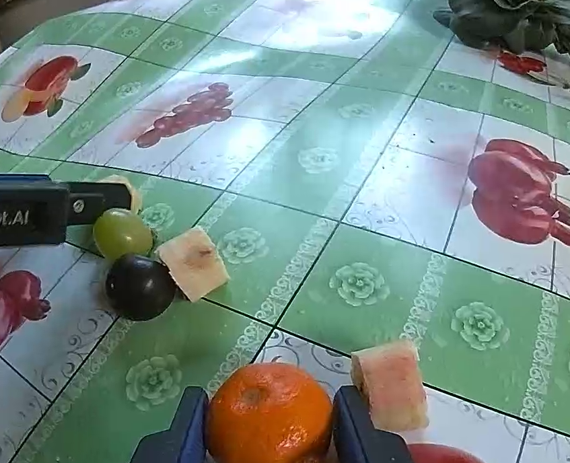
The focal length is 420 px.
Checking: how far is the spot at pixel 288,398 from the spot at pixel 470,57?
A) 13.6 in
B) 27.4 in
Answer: A)
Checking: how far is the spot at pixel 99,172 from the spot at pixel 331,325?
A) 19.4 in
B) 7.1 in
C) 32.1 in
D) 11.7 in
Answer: B)
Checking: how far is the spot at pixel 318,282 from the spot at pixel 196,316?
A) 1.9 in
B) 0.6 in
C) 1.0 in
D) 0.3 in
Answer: A)
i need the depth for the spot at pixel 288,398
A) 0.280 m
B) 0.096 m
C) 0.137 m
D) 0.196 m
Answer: B)
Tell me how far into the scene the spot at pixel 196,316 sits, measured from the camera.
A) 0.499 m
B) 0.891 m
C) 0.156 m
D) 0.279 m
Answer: C)
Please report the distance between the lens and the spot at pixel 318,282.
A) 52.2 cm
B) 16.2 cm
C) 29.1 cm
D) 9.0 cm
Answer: B)
